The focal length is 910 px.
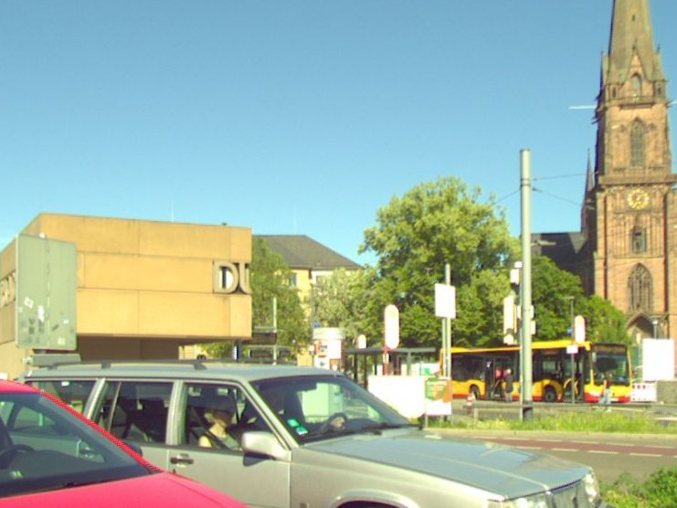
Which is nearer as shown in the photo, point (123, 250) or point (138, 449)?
point (138, 449)

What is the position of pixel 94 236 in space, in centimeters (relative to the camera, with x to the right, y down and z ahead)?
(-989, -74, 3628)

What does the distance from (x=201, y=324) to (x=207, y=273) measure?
2.10 meters

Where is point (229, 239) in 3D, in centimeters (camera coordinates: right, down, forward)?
(-473, -60, 3906)

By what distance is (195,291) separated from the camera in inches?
1500

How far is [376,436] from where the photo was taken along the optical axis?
597 cm

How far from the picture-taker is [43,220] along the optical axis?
35.4m

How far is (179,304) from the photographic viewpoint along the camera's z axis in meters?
37.6

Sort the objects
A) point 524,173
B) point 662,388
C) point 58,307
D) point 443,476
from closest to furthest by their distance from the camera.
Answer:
1. point 443,476
2. point 58,307
3. point 524,173
4. point 662,388

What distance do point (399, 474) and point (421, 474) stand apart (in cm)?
13

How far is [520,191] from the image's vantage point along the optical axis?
25299 mm

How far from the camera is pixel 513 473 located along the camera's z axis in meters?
5.20

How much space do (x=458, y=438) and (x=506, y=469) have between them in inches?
28.3

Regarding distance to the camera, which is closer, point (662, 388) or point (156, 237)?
point (156, 237)

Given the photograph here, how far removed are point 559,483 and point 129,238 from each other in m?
33.3

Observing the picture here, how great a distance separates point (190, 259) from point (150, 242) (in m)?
1.86

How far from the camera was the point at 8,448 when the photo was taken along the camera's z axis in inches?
183

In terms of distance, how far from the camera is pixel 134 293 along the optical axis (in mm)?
36774

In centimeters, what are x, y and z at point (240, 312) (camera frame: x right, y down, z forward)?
(-426, 245, 3889)

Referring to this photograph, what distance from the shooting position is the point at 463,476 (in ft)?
16.3

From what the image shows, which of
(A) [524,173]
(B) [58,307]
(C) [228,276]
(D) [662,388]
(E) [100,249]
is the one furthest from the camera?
(D) [662,388]

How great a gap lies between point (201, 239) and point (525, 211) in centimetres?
1730

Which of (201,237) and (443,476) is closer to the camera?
(443,476)
